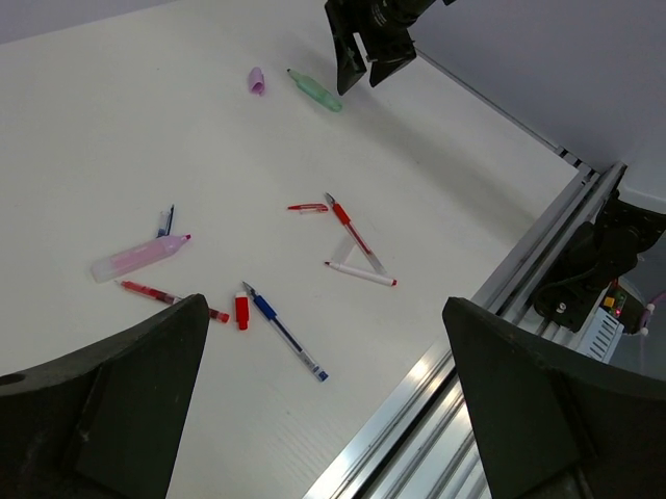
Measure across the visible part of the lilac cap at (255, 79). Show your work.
True size: about 4.0 cm
Edge pixels: (254, 68), (257, 93)
Size in the image = sqrt((257 - 254)^2 + (93 - 68)^2) = 25 px
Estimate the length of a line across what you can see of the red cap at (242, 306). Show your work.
True size: about 4.0 cm
Edge pixels: (242, 292), (242, 330)
Size in the image = 330 - 292 = 38 px
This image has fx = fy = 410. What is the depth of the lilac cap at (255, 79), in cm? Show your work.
Depth = focal length * true size / size in the image = 410 * 4.0 / 25 = 65.6 cm
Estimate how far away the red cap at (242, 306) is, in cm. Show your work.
Depth = focal length * true size / size in the image = 410 * 4.0 / 38 = 43.2 cm
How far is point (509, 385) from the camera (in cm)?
9.8
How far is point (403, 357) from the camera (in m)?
0.443
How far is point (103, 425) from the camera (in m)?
0.080
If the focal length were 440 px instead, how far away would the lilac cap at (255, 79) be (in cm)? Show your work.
Depth = focal length * true size / size in the image = 440 * 4.0 / 25 = 70.4 cm
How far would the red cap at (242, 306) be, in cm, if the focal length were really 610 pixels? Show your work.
Depth = focal length * true size / size in the image = 610 * 4.0 / 38 = 64.2 cm
